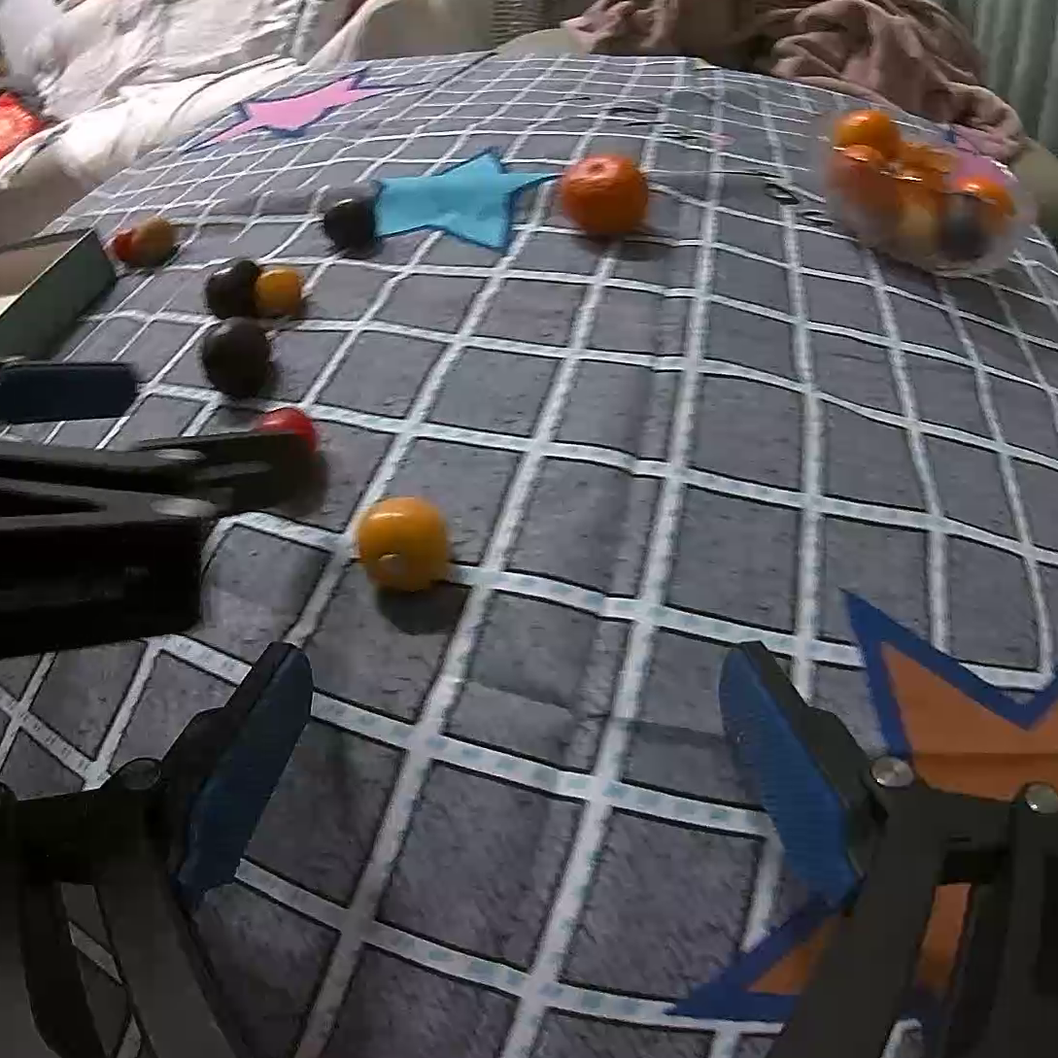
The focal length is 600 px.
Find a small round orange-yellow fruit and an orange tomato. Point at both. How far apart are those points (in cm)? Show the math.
Small round orange-yellow fruit: pixel (400, 536), depth ≈ 13.1 cm
Orange tomato: pixel (605, 190), depth ≈ 21.7 cm
Offset in the image plane ≈ 14.5 cm
Depth offset = 21.7 − 13.1 = 8.6 cm
Total distance = √(offset in the image plane² + depth offset²) = √(14.5² + 8.6²) = 16.9 cm
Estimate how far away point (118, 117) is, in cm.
114.6
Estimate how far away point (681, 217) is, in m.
0.246
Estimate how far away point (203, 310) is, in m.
0.232
